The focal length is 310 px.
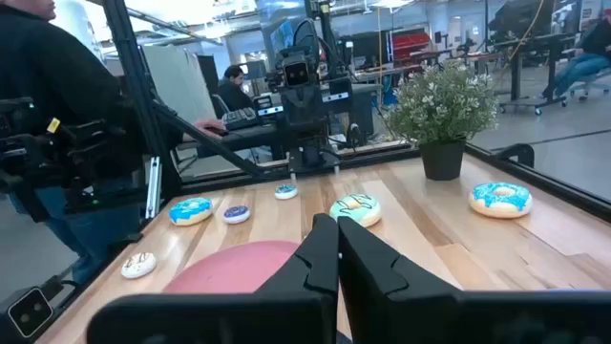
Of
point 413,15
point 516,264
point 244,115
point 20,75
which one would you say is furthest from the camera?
point 413,15

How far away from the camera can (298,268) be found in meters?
0.068

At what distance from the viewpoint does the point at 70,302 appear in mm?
422

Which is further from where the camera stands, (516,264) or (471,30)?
(471,30)

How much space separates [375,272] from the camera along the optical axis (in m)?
0.066

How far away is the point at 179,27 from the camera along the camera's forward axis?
3.804 meters

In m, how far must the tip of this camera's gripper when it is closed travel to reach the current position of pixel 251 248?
0.353

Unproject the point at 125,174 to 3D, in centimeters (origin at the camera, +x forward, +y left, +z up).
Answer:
(79.9, 46.6, 0.1)

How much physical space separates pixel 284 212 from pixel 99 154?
491 millimetres

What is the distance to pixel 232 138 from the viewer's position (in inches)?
43.08

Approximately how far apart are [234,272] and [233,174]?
1.419ft

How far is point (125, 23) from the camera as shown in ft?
2.165

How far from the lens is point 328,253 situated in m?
0.076

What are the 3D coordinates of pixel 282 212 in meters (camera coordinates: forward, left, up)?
(0.590, 0.044, -0.072)

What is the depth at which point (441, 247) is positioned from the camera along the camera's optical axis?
40.7 cm

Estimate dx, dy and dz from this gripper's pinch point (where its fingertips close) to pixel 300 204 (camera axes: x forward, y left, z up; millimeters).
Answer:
(502, 20, -41)

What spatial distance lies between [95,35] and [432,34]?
12.462ft

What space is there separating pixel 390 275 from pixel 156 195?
72.7 centimetres

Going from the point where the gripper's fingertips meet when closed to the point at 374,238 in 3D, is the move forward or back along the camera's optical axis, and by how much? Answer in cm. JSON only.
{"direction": "back", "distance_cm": 2.3}

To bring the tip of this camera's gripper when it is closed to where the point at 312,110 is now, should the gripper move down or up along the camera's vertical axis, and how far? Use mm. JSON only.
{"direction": "up", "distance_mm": 135}

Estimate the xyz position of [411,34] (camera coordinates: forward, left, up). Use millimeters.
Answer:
(3739, -1296, 1695)

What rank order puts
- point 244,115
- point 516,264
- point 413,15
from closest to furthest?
point 516,264, point 244,115, point 413,15

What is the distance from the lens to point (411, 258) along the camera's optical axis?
0.396 meters

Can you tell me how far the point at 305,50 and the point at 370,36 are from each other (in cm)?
340.4

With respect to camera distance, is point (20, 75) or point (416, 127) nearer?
point (416, 127)

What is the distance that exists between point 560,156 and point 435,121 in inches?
109.65

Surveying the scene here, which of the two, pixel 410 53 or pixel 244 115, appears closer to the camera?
pixel 244 115
